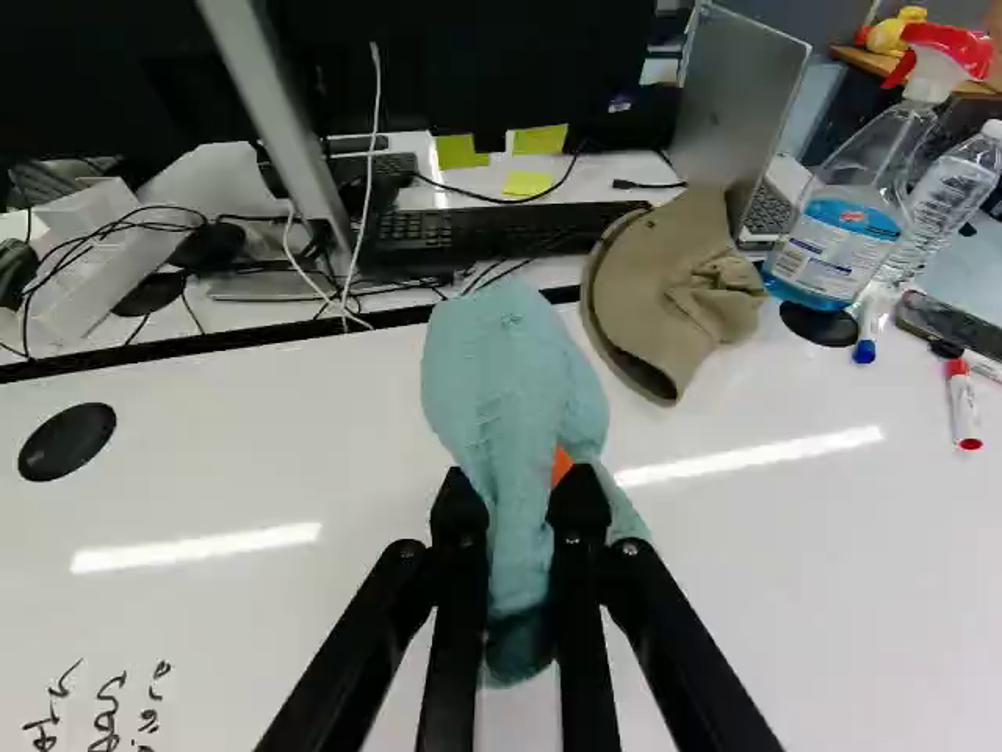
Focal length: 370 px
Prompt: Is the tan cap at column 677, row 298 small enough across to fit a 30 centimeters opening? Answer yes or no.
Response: Yes.

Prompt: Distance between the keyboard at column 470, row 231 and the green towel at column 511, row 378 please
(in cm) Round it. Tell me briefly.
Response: I get 45 centimeters.

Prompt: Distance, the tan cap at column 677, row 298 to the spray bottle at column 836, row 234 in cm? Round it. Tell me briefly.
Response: It's about 18 centimeters.

